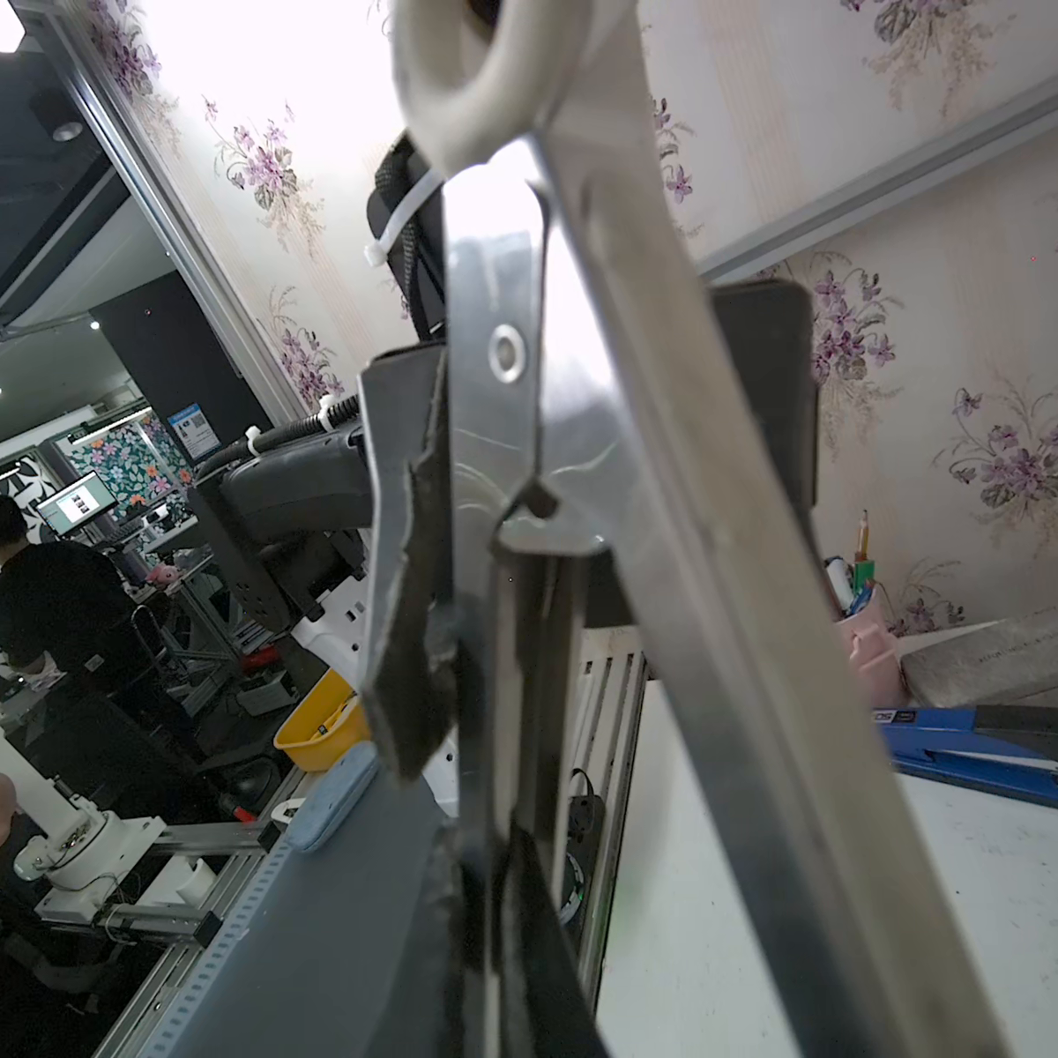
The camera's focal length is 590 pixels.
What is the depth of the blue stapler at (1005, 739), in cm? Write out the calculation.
Physical span ≈ 6.3 cm
Opposite edges: (994, 792), (1013, 705)
Span in pixels = √((1013 - 994)² + (792 - 705)²) = 89 px
Distance = focal length × physical span / span in pixels = 590 × 6.3 / 89 = 41.8 cm
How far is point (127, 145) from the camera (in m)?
0.669
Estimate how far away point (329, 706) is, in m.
0.999
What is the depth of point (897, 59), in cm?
44.5
